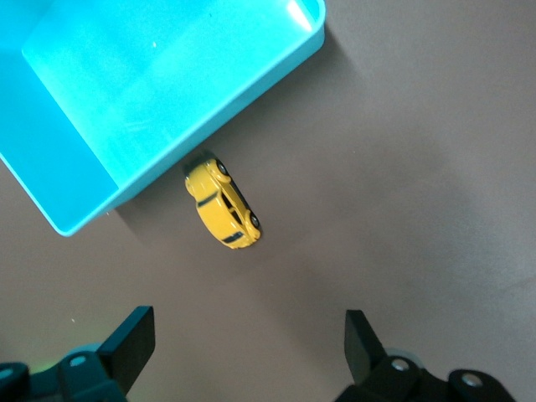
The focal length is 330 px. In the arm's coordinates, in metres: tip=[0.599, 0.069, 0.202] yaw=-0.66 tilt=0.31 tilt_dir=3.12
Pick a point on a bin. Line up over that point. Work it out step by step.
Bin: at (93, 197)
Where the gripper would land: (307, 211)
Offset right in the image ~ -0.245 m
Offset up in the image ~ 0.016 m
Image right, in the arm's axes = (cos(yaw), sin(yaw)) = (cos(-0.66), sin(-0.66)) = (0.790, -0.613)
Image up, in the arm's axes = (-sin(yaw), cos(yaw)) = (0.613, 0.790)
Move = offset right * image right + offset up * image up = -0.245 * (0.790, -0.613) + 0.016 * (0.613, 0.790) = (-0.184, 0.163) m
Goal = tip + move = (0.599, 0.069) + (-0.184, 0.163) = (0.415, 0.232) m
Length of the move = sqrt((-0.184)**2 + 0.163**2) = 0.246 m
Lined up already (within 0.02 m)? 0.246 >= 0.02, so no
